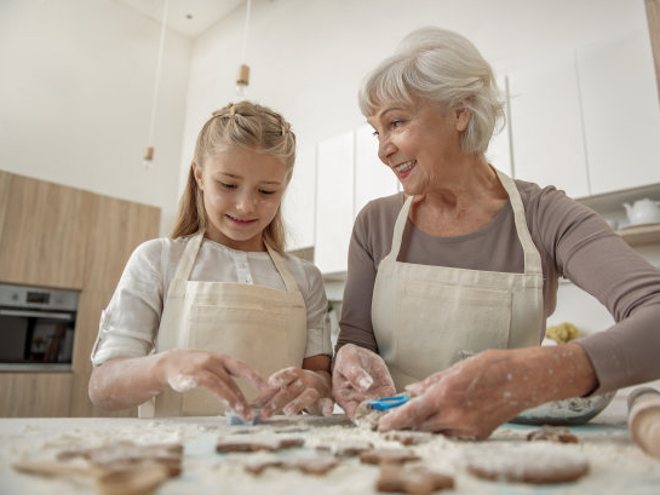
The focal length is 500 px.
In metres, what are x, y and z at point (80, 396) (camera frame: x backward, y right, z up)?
(-3.49, -1.71, -1.02)

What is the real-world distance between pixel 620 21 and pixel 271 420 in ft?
8.49

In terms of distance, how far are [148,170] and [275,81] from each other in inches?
58.5

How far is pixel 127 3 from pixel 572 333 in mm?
4837

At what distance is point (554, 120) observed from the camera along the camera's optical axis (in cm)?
229

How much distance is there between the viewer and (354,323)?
1262 mm

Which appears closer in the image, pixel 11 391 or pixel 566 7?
pixel 566 7

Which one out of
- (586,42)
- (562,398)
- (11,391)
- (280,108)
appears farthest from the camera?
(280,108)

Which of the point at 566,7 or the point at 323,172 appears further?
the point at 323,172

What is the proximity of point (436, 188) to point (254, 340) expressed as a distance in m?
0.58

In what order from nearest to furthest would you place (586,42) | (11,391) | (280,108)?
(586,42) → (11,391) → (280,108)

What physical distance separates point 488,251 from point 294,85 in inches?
139

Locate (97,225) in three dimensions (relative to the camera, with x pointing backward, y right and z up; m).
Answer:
(-3.74, -1.71, 0.16)

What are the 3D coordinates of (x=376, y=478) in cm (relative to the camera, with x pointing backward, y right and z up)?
(-47, 4, -22)

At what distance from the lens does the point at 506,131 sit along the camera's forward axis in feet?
8.05

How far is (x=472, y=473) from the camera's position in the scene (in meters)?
0.48

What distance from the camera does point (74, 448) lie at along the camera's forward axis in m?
0.59

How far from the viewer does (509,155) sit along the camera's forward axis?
2.43 meters

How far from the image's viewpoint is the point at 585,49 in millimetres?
2233

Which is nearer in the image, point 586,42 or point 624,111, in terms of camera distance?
point 624,111

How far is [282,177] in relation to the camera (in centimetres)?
127

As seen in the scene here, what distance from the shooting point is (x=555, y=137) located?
2.27 meters

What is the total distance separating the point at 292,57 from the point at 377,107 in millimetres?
3461
